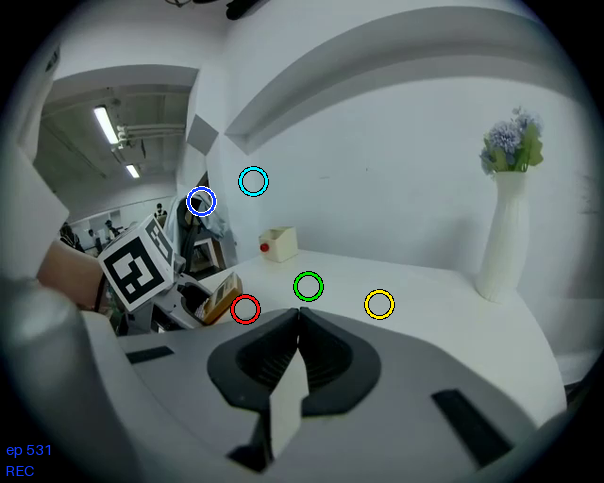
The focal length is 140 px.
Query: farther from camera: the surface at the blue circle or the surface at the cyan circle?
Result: surface at the cyan circle
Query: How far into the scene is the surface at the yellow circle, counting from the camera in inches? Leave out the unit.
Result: 10.0
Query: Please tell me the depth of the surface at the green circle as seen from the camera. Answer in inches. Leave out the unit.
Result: 13.9
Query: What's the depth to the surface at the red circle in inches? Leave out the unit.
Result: 11.4
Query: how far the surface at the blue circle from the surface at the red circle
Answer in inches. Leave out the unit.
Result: 21.8
